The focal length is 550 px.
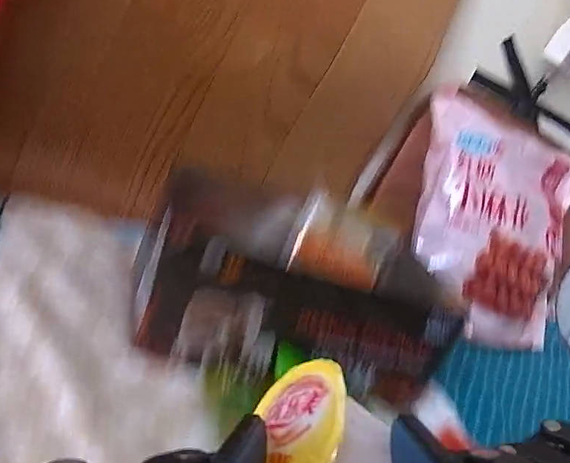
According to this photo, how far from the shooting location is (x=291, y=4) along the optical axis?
0.434 meters

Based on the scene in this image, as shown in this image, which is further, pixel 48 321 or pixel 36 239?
pixel 36 239

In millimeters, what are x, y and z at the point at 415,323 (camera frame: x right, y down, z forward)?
(81, 57, 335)

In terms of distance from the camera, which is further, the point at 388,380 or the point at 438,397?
the point at 438,397

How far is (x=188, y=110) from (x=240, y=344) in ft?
0.774

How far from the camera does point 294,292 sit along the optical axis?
0.305 meters

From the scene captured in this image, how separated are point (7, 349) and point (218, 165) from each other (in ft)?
0.948

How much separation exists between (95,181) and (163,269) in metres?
0.217

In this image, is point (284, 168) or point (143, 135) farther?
point (284, 168)

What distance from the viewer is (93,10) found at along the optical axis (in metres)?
0.395

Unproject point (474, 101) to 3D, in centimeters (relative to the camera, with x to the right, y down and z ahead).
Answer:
(18.6, -13.4, 52.3)

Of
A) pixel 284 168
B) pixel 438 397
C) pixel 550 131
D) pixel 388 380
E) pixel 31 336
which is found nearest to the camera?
pixel 31 336

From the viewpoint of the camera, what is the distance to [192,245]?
0.281m

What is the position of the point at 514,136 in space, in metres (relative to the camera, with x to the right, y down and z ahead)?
(0.231, -0.102, 0.526)

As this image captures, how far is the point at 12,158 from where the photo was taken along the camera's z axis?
1.400 feet

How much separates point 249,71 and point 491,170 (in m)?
0.243

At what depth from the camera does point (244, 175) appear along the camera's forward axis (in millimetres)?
519

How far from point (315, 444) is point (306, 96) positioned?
38.7 centimetres

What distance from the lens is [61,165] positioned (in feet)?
1.467

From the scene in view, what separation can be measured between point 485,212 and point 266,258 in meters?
0.286

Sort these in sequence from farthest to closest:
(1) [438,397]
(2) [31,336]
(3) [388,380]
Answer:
(1) [438,397], (3) [388,380], (2) [31,336]

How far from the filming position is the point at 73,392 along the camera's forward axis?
246 mm

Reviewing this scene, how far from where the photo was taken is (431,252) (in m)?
0.497
